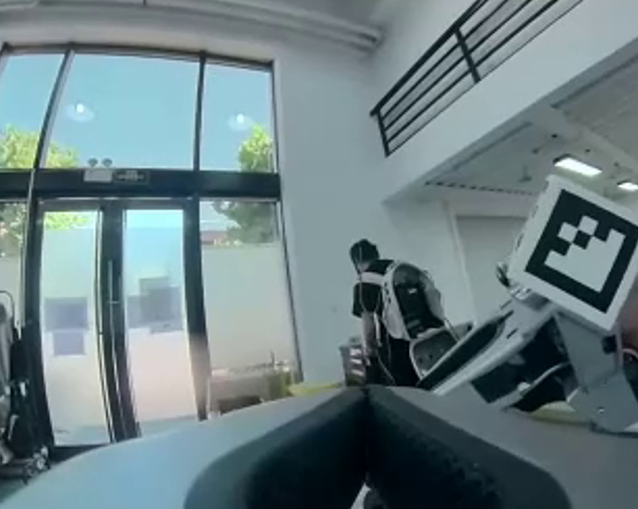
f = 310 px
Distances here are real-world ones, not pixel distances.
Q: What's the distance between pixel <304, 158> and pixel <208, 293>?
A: 211.4 centimetres
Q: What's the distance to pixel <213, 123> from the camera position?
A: 410.4 centimetres
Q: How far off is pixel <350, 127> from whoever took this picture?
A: 446.6 centimetres
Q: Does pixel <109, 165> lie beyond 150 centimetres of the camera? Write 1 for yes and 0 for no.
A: 1
